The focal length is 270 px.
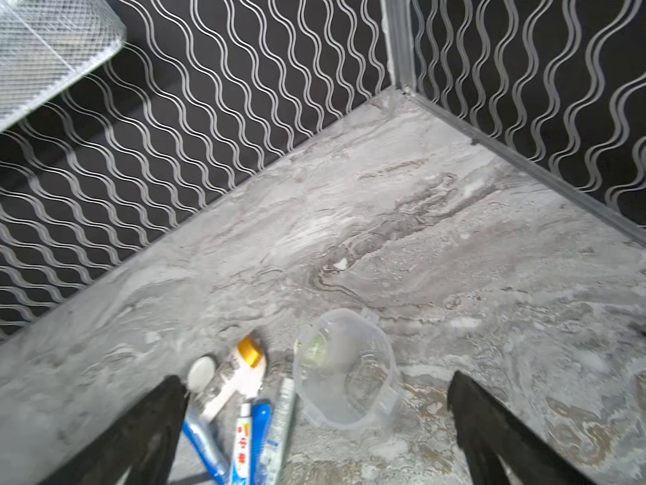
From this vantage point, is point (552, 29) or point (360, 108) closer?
point (552, 29)

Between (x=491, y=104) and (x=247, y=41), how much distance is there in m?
0.45

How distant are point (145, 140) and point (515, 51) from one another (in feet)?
2.07

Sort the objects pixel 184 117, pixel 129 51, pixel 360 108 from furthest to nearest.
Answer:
pixel 360 108
pixel 184 117
pixel 129 51

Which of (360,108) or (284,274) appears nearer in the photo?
(284,274)

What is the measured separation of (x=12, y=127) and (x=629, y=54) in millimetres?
816

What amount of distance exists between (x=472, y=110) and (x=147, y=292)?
2.261ft

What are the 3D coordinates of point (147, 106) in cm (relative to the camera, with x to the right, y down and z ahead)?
(-33.7, -24.3, 51.2)

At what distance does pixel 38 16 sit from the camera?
319 millimetres

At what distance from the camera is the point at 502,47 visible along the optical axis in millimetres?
335

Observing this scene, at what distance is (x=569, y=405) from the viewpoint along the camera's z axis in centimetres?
26.4

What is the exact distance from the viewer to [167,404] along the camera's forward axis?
3.26 inches

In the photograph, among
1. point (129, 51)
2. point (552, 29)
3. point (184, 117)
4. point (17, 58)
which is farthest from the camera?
point (184, 117)

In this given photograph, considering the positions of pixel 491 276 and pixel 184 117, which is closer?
pixel 491 276

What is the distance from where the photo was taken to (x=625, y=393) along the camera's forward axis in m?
0.26

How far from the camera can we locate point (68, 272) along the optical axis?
621 millimetres

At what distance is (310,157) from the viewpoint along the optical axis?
611mm

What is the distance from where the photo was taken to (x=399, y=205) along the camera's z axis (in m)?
0.46

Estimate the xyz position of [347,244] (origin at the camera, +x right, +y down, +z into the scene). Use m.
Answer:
(0.040, 0.002, 0.453)

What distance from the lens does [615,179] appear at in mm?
303

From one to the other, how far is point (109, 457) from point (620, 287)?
43.9cm

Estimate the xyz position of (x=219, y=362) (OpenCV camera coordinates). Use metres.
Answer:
(-0.160, 0.172, 0.420)

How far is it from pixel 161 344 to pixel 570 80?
2.188 ft
